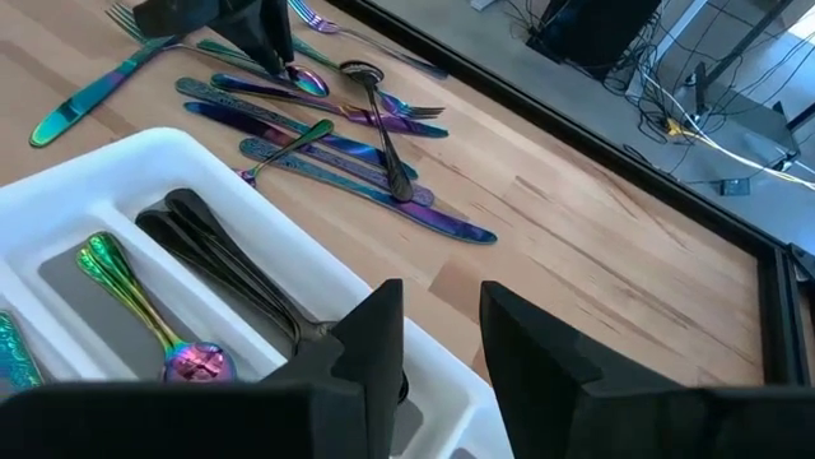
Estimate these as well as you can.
In the wrist cam, what up/down offset separates the end effector's pointing axis from the spoon at (x=361, y=70)? Round it. Answer: Estimate: 0.06 metres up.
How far should you strafe to line up with the spoon at (x=361, y=70)? Round it. Answer: Just about 0.06 metres left.
In the direction the gripper is pointing, how far off is the spoon at (x=361, y=70)? Round it. Answer: 0.37 metres in the pointing direction.
